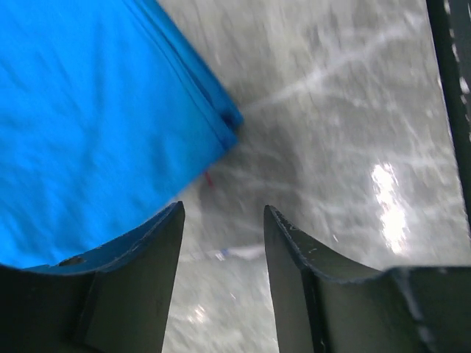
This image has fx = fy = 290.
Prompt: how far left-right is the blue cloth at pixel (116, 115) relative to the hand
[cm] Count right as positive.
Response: -7.0

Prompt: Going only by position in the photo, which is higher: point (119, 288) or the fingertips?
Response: the fingertips

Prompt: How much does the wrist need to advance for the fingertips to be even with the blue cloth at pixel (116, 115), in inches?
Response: 2.5

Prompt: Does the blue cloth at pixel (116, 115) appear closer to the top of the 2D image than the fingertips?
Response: yes

